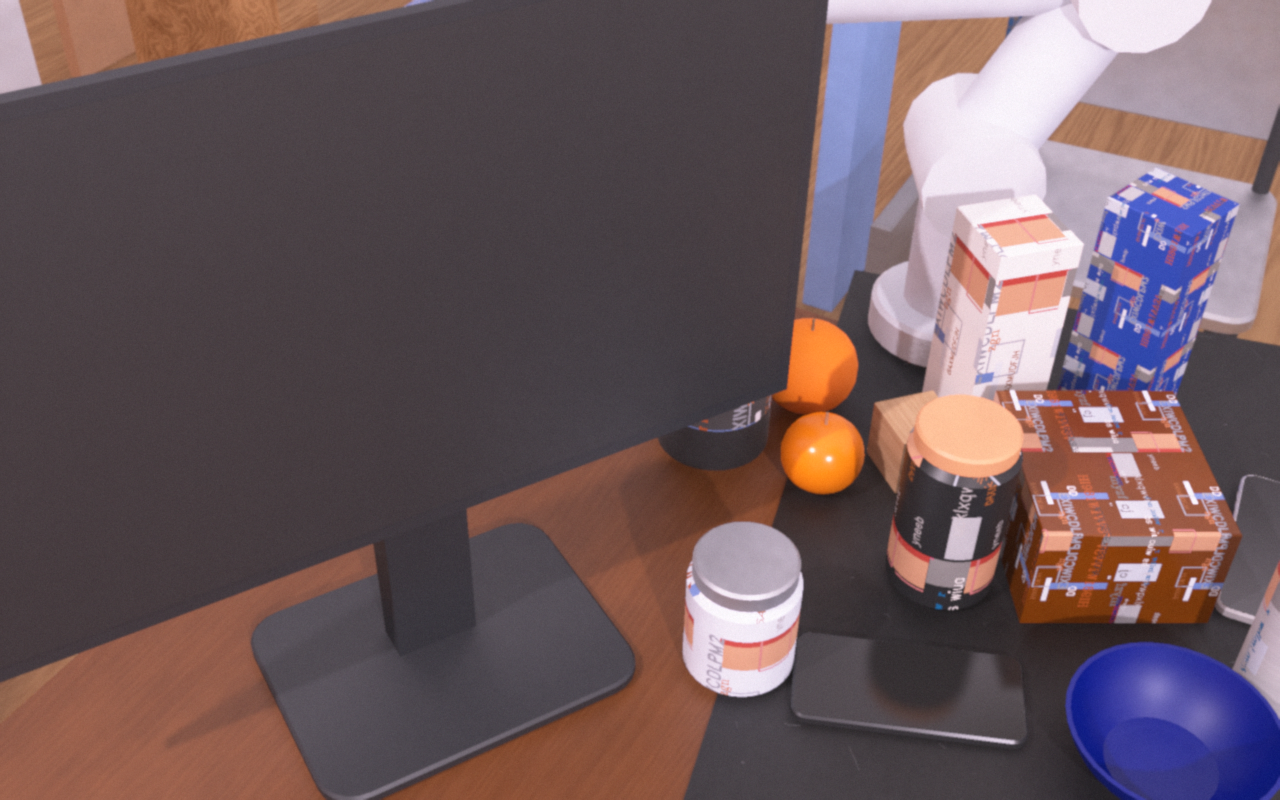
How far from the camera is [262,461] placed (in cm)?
77.6

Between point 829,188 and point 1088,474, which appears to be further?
point 829,188

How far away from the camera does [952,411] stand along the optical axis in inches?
37.04

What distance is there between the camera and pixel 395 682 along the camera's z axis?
92.6 cm

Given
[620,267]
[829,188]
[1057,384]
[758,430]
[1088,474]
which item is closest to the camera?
[620,267]

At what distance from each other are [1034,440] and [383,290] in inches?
19.25

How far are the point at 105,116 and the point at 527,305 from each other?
0.860 feet

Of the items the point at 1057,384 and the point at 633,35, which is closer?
the point at 633,35

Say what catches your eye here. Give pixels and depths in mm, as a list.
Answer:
- bowl (1173, 726): 914 mm

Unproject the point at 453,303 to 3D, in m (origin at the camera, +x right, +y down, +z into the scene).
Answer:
(-0.102, -0.053, 0.782)

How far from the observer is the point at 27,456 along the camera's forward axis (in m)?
0.699

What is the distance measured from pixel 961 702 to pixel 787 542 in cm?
15.5

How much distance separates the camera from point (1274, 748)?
0.866 m

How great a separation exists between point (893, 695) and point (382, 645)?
337 mm

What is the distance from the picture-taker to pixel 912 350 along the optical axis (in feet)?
3.919

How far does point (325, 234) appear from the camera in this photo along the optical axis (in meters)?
0.715

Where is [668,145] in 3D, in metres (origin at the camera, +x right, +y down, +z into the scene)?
(0.016, -0.142, 0.797)

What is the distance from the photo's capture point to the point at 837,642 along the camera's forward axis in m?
0.959
